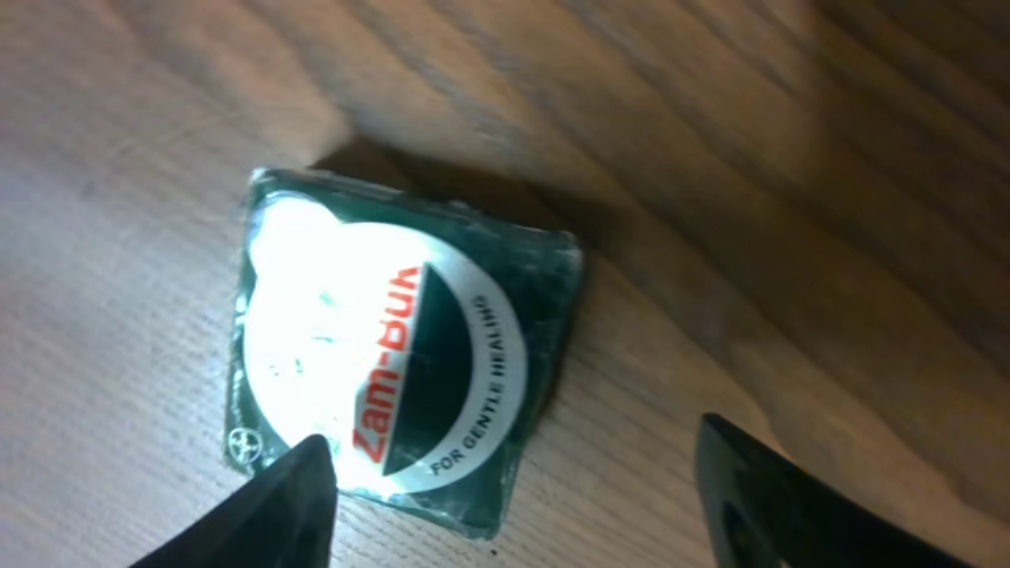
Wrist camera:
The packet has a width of 62 millimeters.
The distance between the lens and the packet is 95 millimeters.
